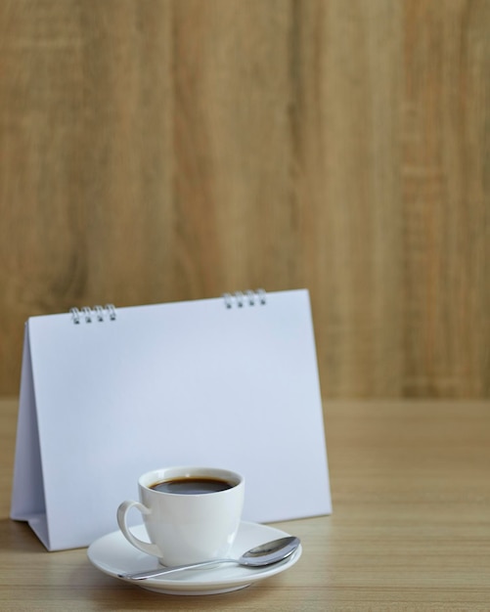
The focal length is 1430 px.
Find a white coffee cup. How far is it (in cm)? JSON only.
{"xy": [187, 513], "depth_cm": 95.4}
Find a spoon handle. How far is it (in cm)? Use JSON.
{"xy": [171, 569], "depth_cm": 94.2}
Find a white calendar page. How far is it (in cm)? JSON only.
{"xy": [169, 410], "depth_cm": 108.9}
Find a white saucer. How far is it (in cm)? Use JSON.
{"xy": [189, 580], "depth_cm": 93.6}
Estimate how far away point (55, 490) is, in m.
1.047
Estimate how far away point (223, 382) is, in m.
1.109
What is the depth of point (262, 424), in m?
1.116
